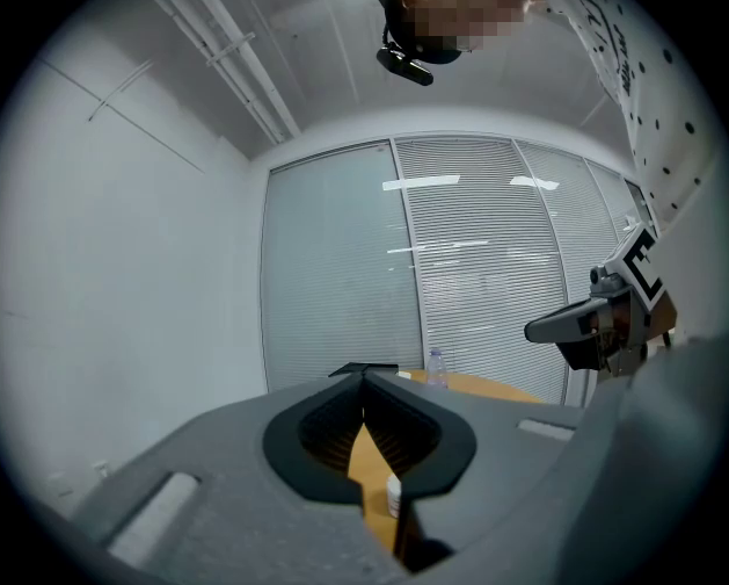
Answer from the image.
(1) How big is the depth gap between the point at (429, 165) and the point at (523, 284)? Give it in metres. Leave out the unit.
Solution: 0.158
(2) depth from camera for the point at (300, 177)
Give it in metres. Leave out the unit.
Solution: 1.202
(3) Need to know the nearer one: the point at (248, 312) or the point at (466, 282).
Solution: point at (466, 282)
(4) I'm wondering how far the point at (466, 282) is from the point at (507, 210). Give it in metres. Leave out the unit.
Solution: 0.627
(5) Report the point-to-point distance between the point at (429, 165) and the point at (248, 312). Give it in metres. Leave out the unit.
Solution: 1.699
